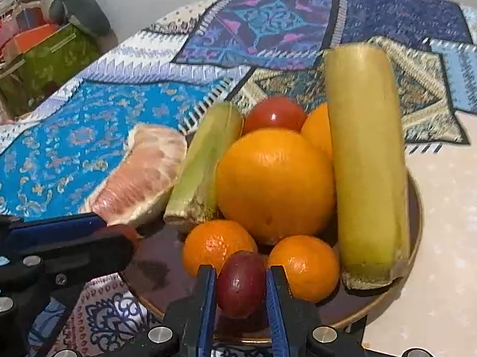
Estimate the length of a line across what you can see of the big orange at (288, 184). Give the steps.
Real span ~ 5.8 cm
Opposite edges: (216, 190), (334, 181)
Apparent span = sqrt((334 - 216)**2 + (190 - 181)**2) = 118 px
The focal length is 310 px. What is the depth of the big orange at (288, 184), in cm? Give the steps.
Depth = focal length * real span / apparent span = 310 * 5.8 / 118 = 15.2 cm
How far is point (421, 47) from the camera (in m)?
0.299
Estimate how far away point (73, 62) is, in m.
1.244
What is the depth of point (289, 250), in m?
0.136
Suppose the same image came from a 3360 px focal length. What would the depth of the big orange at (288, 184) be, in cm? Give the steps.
Depth = focal length * real span / apparent span = 3360 * 5.8 / 118 = 165.2 cm
